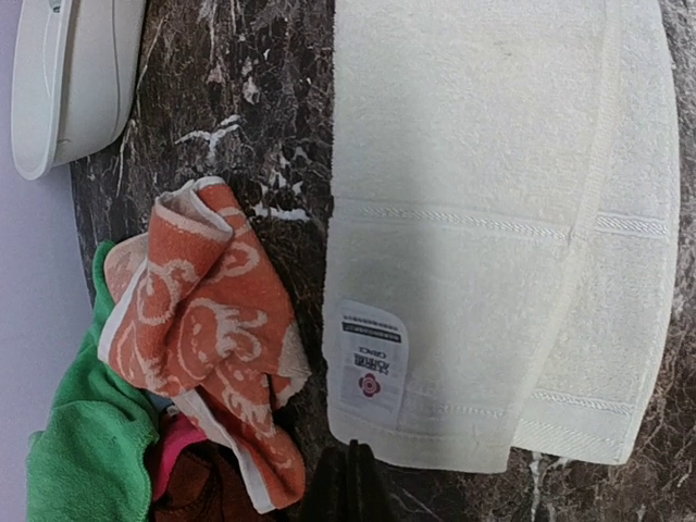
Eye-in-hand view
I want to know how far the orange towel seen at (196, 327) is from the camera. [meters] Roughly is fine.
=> 0.18 m
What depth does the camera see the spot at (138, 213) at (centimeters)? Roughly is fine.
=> 29 cm
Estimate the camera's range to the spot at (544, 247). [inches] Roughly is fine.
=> 5 in
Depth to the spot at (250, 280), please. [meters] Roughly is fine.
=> 0.19 m
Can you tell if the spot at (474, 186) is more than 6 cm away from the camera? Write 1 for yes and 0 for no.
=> 1
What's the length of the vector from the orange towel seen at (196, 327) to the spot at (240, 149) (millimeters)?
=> 100 mm
